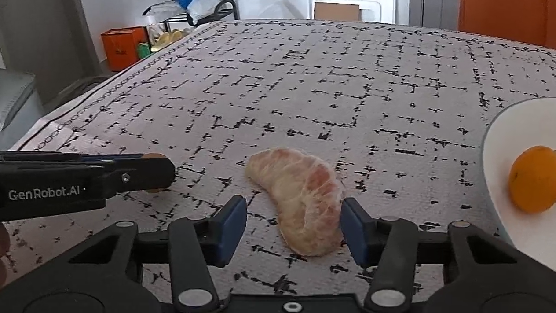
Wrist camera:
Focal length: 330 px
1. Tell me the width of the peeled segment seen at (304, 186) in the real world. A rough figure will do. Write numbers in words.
Four centimetres
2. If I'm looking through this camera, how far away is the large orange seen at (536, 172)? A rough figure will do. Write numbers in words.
Fourteen centimetres
